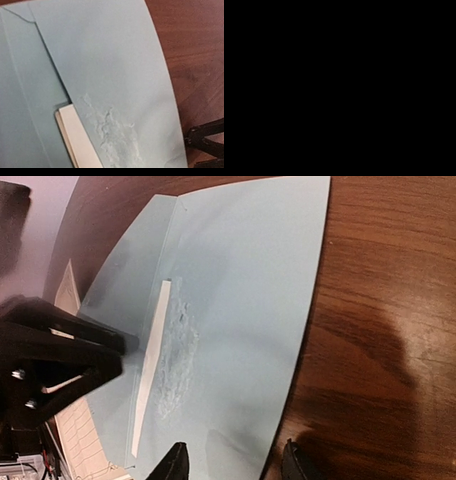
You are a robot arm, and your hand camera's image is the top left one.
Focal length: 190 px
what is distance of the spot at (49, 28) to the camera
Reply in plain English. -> Roughly 102 millimeters.
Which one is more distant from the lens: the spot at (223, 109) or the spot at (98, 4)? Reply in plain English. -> The spot at (223, 109).
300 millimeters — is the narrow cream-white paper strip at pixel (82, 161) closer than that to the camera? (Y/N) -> Y
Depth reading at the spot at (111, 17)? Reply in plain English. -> Around 128 millimeters.
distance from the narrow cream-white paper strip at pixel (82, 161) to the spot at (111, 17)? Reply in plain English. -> About 95 millimeters apart.
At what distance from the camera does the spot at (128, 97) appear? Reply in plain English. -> About 128 millimeters.
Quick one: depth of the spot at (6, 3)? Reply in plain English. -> Estimated at 90 millimeters.
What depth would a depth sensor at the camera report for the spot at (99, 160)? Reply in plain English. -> Estimated at 110 millimeters.
